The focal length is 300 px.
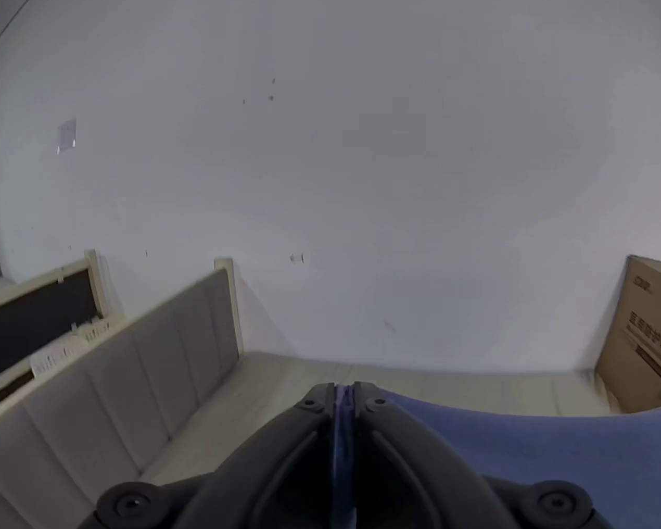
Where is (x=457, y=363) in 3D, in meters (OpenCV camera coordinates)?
(0.462, 0.363, 0.984)

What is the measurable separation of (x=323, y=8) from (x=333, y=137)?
1.530 feet

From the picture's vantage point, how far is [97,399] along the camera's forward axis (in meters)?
0.456

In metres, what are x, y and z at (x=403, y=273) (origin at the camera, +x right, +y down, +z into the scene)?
(0.237, 0.030, 0.942)

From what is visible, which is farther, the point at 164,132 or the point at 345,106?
the point at 164,132

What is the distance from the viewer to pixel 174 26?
839mm

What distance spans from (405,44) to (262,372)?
3.932 feet

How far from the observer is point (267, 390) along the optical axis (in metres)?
0.910

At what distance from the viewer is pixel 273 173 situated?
3.081ft

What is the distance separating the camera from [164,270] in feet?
3.779

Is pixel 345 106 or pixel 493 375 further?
pixel 493 375

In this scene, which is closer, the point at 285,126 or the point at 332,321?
the point at 285,126

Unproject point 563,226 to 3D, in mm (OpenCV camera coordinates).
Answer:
(763, -125, 771)

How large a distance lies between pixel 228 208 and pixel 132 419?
2.436 ft

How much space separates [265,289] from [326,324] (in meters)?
0.257

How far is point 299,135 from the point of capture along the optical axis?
34.91 inches

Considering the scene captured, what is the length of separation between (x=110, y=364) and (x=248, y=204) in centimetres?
67.0

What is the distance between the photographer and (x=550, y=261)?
81.3 cm

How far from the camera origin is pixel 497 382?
0.890 metres

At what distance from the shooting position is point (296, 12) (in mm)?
755

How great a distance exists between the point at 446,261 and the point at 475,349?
356 mm
